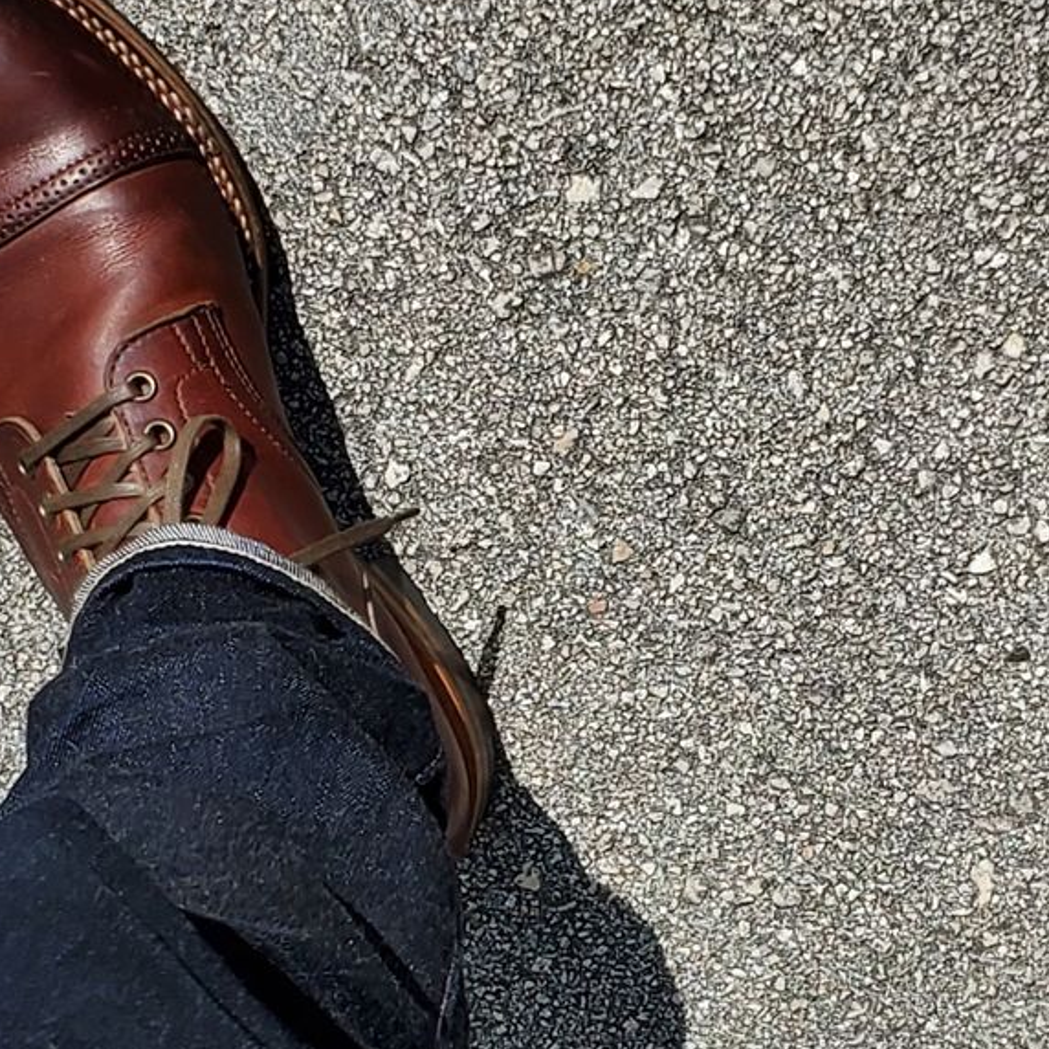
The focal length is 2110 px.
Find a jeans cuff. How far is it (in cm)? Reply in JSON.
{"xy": [209, 545], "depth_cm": 58.6}
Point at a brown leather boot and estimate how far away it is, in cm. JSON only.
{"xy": [101, 298], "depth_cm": 61.9}
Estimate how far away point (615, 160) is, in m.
0.607
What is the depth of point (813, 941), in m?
0.654
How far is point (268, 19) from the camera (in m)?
0.602
